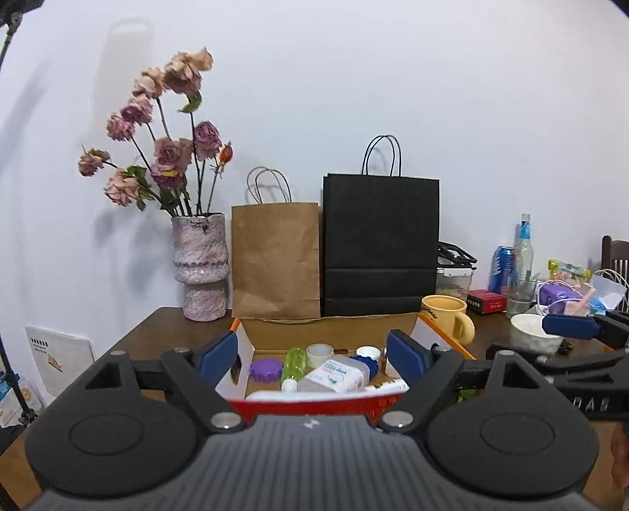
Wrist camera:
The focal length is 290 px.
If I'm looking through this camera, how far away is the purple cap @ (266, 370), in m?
0.41m
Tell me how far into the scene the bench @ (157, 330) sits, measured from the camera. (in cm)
56cm
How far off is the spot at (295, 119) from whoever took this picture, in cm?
65cm
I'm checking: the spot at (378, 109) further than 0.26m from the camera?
yes
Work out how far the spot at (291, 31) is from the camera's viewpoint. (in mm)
597mm
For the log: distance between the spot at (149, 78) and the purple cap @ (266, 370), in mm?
567mm
